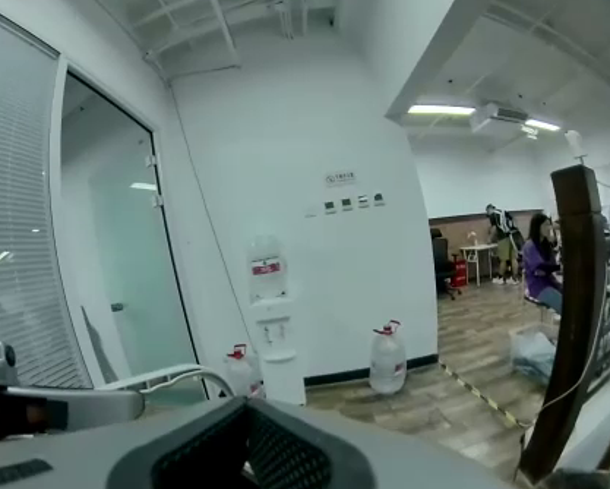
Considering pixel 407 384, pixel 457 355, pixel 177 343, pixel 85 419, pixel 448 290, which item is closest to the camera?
pixel 85 419

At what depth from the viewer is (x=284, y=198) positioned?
5.578ft

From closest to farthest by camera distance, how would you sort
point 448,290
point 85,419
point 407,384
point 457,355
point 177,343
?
point 85,419 < point 177,343 < point 407,384 < point 457,355 < point 448,290

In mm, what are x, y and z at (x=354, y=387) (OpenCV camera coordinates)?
(442, 1097, 1536)

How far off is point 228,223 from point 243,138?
702 mm

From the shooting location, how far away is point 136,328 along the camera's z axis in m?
1.38

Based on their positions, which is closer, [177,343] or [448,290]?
[177,343]

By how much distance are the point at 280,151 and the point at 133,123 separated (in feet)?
3.92

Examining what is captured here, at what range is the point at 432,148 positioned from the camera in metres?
3.95

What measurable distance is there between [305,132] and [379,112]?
652 mm

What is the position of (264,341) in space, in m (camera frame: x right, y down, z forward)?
(-0.264, 0.656, 1.378)

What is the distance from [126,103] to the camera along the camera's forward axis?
1.07 metres

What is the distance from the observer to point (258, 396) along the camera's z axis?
1323 mm

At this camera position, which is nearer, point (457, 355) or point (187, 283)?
point (187, 283)

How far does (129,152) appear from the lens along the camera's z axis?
140.5 centimetres

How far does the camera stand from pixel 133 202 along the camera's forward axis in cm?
138.9

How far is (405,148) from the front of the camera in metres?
1.78

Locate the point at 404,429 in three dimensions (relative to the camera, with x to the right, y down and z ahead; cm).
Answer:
(65.9, 104.3, 101.8)

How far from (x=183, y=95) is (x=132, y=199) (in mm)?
1088

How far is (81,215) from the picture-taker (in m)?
1.46

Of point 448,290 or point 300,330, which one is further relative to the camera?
point 448,290

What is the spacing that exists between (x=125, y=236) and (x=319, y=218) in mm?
1526

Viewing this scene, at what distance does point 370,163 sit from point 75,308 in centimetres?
198.4
